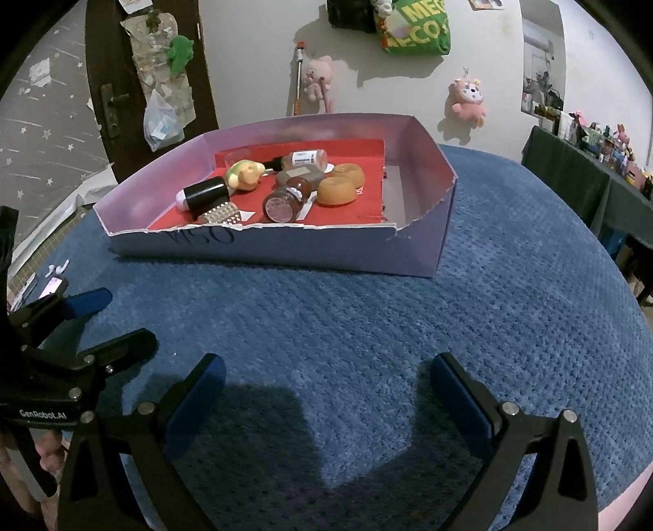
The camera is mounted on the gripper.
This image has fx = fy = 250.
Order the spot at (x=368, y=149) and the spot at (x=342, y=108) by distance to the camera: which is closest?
The spot at (x=368, y=149).
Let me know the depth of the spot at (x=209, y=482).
About 7.7 cm.
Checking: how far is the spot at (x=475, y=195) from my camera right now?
About 23.2 cm.
